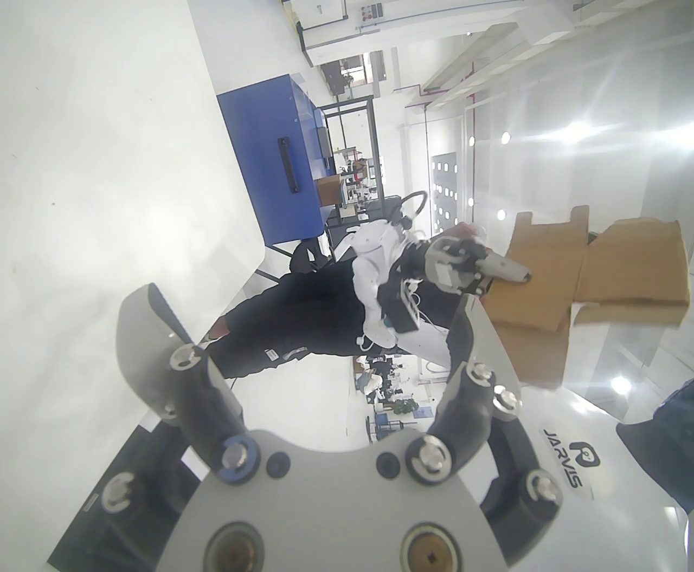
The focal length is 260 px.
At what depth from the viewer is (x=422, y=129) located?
6.632 m

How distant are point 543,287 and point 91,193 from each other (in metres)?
0.474

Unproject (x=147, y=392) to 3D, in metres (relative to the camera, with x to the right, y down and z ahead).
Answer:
(-0.053, 0.030, 0.070)

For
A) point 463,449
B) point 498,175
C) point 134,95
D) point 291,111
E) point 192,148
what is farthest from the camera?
point 498,175

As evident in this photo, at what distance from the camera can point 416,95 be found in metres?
6.463

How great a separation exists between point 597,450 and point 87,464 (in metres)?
0.560

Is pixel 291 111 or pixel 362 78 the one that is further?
pixel 362 78

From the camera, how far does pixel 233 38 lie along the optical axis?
7.362 feet

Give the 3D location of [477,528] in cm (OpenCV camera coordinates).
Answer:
(2.7, 4.7, 4.6)

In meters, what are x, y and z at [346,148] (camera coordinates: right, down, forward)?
(0.219, -3.014, 5.649)

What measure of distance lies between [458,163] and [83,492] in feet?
26.454

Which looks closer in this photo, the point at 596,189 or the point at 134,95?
the point at 134,95

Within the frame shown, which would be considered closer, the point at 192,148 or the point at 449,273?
the point at 449,273

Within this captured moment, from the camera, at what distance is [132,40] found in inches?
12.77

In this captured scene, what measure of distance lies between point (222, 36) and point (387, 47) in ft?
14.465

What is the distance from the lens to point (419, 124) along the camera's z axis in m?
6.602

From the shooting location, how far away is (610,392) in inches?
171.15

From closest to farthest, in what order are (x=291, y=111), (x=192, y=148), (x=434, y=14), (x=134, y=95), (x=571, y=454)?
(x=571, y=454), (x=134, y=95), (x=192, y=148), (x=291, y=111), (x=434, y=14)

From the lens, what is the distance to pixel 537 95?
14.717ft

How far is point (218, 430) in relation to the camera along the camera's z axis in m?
0.066

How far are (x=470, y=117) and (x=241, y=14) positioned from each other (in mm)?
5973

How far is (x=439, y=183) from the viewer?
691.4cm

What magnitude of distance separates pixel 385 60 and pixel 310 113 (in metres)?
7.103
